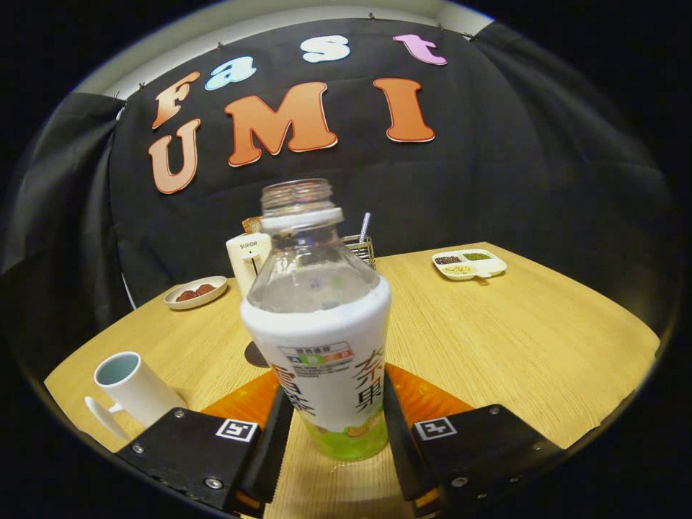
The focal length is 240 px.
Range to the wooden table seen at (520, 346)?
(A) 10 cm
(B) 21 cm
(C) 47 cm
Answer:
B
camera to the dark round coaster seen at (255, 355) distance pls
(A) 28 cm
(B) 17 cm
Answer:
A
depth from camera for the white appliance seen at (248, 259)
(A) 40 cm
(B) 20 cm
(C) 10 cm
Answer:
A
